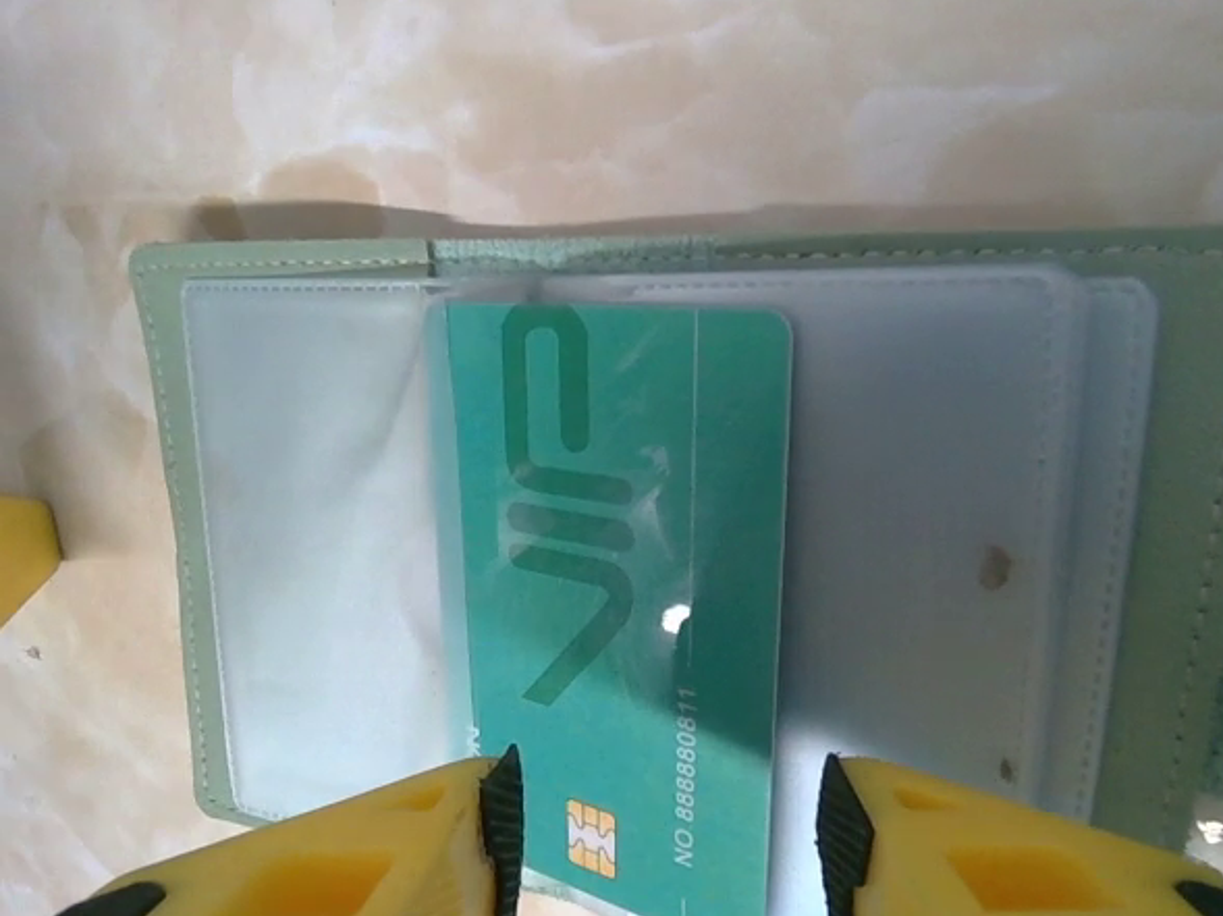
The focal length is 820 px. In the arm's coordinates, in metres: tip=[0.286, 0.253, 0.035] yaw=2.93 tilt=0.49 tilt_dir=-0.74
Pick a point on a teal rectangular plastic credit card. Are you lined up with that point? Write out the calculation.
Teal rectangular plastic credit card: pixel (626, 607)
Spot straight below the gripper: (723, 730)
Gap right in the picture: about -0.014 m
Gap up in the picture: about 0.014 m
Picture right, in the arm's axes = (cos(yaw), sin(yaw)) = (cos(2.93), sin(2.93)) = (-0.978, 0.210)
Picture up, in the arm's axes = (-sin(yaw), cos(yaw)) = (-0.210, -0.978)
Move = gap right * picture right + gap up * picture up = -0.014 * (-0.978, 0.210) + 0.014 * (-0.210, -0.978) = (0.011, -0.017) m
New position = tip + move = (0.286, 0.253) + (0.011, -0.017) = (0.297, 0.236) m
Distance to move = sqrt(0.011^2 + (-0.017)^2) = 0.02025 m
Lined up (within 0.02 m)? 0.02025 >= 0.02, so no
